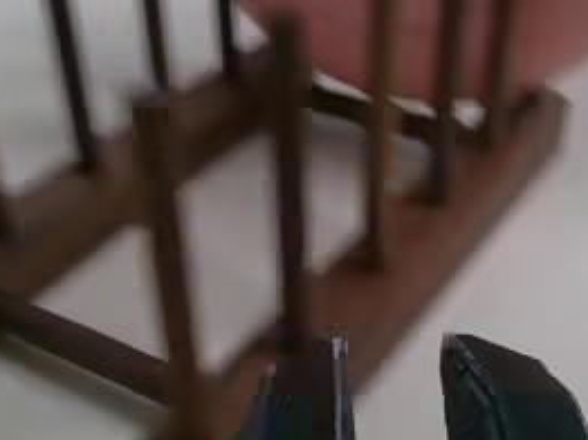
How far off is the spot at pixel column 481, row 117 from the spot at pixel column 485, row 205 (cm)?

Estimated: 2.9 cm.

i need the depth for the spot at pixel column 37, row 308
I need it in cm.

It's roughly 20.6 cm from the lens.

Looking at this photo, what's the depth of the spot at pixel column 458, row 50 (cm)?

It's roughly 22.1 cm from the lens.

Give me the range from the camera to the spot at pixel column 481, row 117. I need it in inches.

The spot at pixel column 481, row 117 sits about 9.9 in away.

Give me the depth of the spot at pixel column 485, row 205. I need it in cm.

Maybe 23.8 cm.

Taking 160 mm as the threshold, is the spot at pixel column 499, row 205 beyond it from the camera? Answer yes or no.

Yes.

